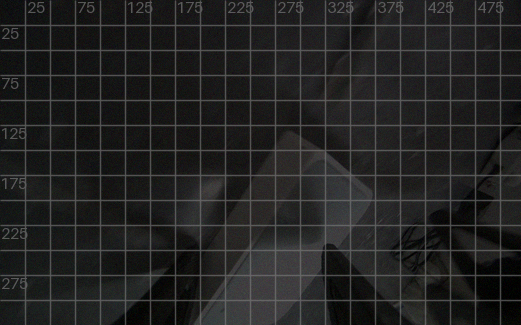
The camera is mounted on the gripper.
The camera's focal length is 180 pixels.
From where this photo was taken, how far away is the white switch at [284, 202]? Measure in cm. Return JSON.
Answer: {"result_cm": 7.4}
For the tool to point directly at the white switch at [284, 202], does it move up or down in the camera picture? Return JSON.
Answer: {"result": "up"}
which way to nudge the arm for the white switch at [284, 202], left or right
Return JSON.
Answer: {"result": "right"}
